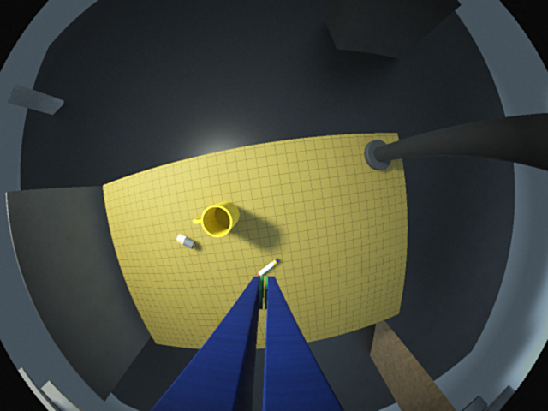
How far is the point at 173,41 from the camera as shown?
3.574 ft

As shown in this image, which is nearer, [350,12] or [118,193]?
[118,193]

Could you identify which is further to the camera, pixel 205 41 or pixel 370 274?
pixel 205 41

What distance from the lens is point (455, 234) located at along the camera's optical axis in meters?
1.336

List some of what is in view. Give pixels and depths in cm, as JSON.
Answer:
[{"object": "mug", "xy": [218, 218], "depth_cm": 49.6}, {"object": "battery", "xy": [186, 241], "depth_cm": 48.0}, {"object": "marker", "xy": [268, 267], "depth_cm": 50.6}]

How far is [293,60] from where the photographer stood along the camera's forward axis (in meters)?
1.152

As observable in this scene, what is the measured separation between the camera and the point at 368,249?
1.707 ft

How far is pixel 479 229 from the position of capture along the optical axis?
4.431 feet

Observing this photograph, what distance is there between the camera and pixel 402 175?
50.0cm

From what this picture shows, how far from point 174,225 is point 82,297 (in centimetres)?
43.8

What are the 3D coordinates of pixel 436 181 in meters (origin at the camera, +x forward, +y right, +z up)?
(1.273, 1.478, 0.214)

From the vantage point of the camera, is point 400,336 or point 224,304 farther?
point 400,336

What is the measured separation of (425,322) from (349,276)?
86.11 inches

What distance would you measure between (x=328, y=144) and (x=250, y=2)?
6.257 feet

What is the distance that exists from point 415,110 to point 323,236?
161.3 centimetres

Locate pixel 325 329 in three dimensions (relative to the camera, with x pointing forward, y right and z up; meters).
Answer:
(0.547, 0.181, -0.432)

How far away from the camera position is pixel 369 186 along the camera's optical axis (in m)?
0.501

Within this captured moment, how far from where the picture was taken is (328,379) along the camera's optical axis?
1479mm
